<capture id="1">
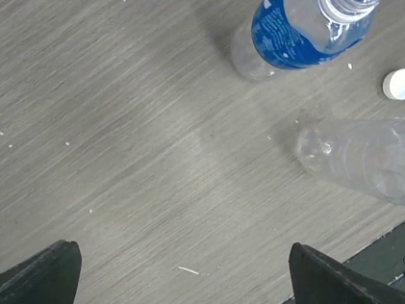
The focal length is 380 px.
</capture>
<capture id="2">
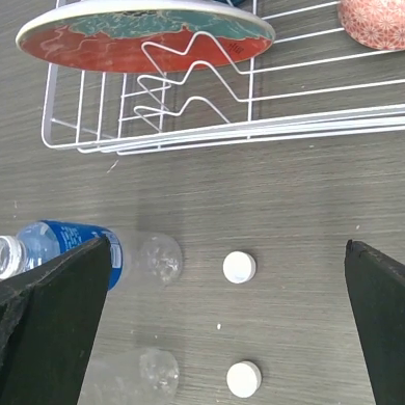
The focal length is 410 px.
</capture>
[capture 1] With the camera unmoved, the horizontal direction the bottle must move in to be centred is left.
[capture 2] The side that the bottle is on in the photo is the left.
